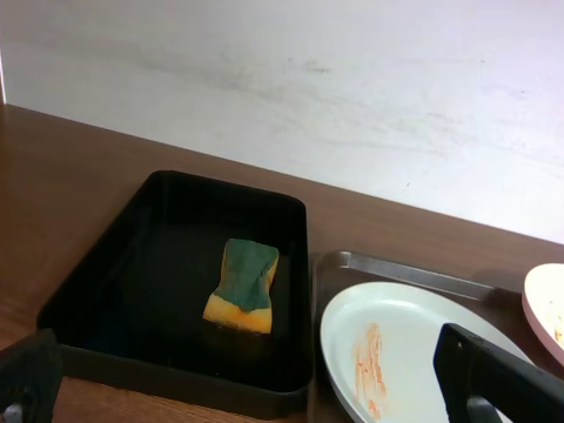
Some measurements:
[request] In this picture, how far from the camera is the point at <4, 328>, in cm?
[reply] About 26.2 cm from the camera.
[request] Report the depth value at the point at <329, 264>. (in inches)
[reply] It's about 16.9 in away.
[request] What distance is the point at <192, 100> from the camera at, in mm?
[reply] It's about 596 mm away.
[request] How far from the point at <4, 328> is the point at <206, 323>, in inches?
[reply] approx 5.9 in
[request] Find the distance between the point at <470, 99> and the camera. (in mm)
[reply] It's 549 mm away.
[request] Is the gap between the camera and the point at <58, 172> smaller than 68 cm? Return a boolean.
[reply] true
